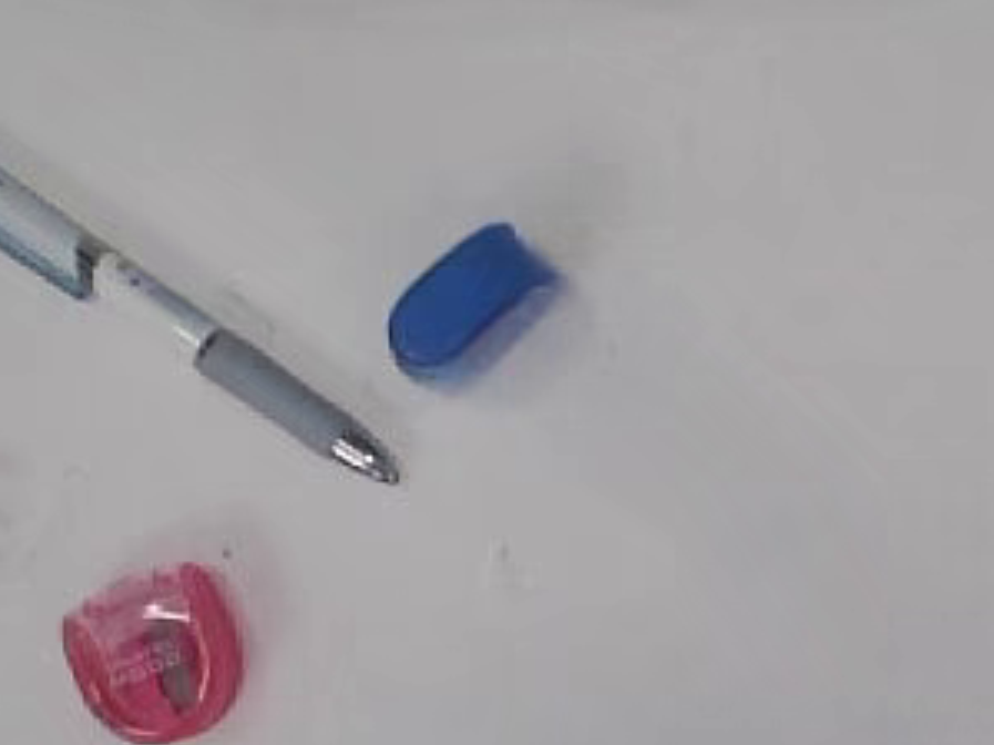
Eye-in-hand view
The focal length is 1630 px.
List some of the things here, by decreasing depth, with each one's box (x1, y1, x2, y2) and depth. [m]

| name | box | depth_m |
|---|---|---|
| red pencil sharpener | [63, 562, 243, 745] | 0.382 |
| blue eraser | [389, 223, 559, 379] | 0.351 |

